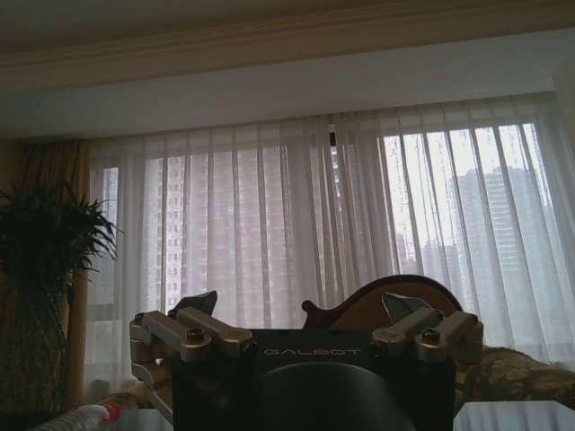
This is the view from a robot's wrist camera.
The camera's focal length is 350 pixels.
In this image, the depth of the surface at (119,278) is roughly 2667 millimeters.
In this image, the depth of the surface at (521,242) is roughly 2402 millimeters.
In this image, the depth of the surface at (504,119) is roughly 2616 millimeters.
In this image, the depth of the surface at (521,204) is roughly 2465 millimeters.
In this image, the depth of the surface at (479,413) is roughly 586 millimeters.
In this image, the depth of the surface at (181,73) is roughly 1943 millimeters.
